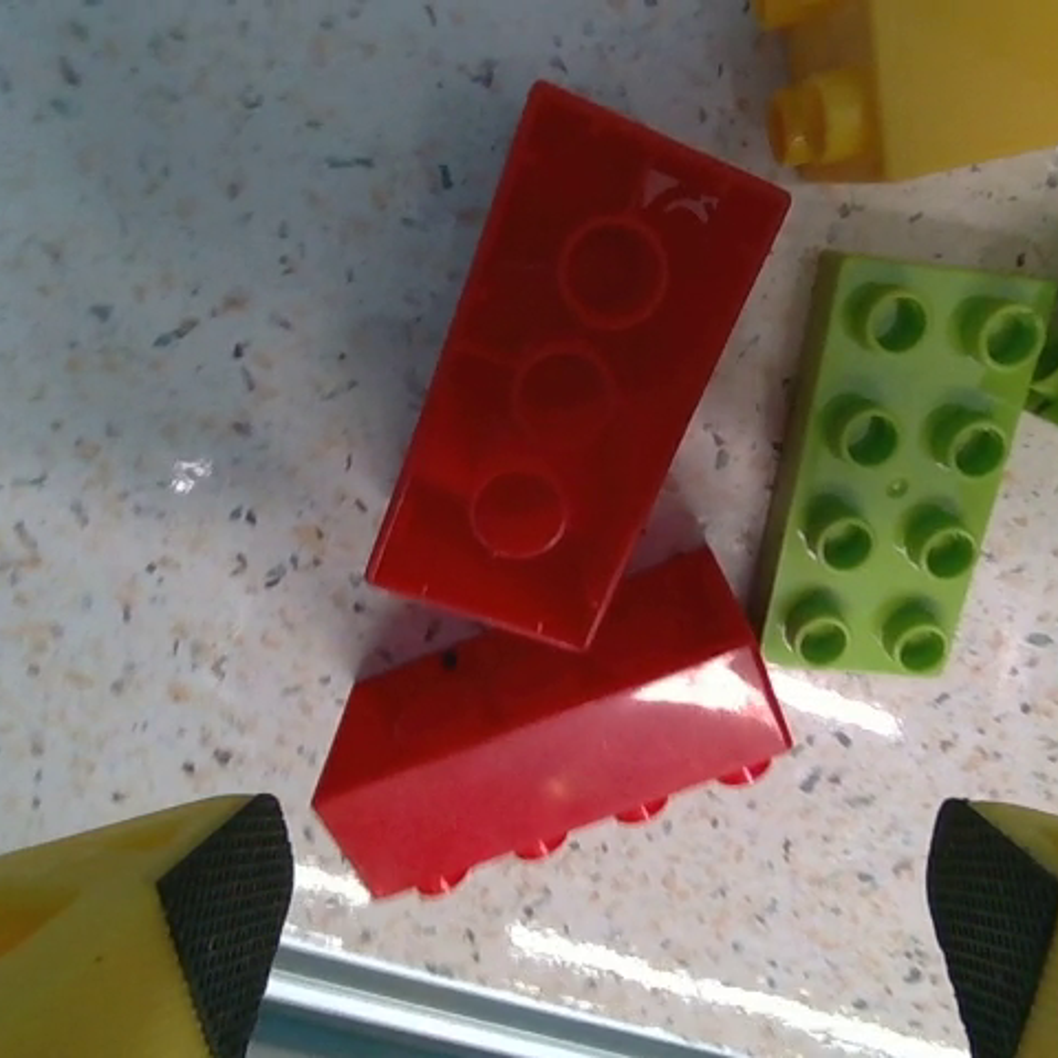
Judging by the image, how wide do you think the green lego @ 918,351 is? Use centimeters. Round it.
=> Around 3 cm across.
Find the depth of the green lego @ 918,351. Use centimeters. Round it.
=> The depth is 12 cm.
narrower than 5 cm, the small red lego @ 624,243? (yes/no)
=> yes
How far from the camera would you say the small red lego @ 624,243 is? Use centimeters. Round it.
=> Looks like 10 cm.
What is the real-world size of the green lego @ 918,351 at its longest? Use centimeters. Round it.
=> 6 cm, roughly.
